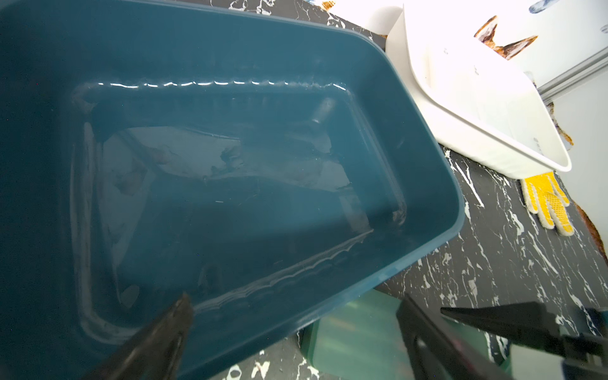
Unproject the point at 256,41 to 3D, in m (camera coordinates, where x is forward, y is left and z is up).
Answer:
(0.216, 0.042, 0.137)

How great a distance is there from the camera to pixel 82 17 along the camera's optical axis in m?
0.155

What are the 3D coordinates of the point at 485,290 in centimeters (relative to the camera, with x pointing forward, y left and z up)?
(28.7, -25.4, -13.4)

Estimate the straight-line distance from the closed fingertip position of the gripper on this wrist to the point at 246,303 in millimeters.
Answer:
99

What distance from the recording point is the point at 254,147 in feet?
0.746

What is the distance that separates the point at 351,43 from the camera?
0.831ft

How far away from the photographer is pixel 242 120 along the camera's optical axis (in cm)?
23.3

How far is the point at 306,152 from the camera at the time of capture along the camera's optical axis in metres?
0.246

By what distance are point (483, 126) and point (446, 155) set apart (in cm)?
7.5

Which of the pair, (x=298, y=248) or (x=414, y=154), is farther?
(x=414, y=154)

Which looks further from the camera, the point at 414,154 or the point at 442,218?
the point at 414,154

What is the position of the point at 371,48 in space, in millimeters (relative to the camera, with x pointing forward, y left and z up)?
(256, -89, 154)

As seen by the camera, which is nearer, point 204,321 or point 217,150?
point 204,321

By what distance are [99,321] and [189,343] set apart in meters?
0.073

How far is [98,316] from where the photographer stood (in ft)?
0.478

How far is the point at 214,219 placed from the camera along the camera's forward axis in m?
0.190

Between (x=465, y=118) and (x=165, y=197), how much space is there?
37.2cm

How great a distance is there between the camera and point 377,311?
198 mm

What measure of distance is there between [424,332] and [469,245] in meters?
0.305

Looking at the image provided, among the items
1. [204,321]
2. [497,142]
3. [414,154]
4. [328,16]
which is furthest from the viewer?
[328,16]

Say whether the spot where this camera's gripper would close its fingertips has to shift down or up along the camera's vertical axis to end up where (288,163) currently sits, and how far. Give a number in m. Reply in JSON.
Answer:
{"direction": "up", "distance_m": 0.072}

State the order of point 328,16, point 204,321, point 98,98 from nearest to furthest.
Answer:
point 204,321
point 98,98
point 328,16

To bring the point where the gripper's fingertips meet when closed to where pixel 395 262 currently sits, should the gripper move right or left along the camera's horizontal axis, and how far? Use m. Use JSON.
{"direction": "right", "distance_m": 0.069}

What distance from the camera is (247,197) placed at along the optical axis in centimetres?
20.7

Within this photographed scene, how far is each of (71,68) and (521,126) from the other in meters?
0.652

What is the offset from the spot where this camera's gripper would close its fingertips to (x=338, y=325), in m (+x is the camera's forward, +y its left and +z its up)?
(0.088, -0.035, -0.063)

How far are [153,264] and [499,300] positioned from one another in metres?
0.418
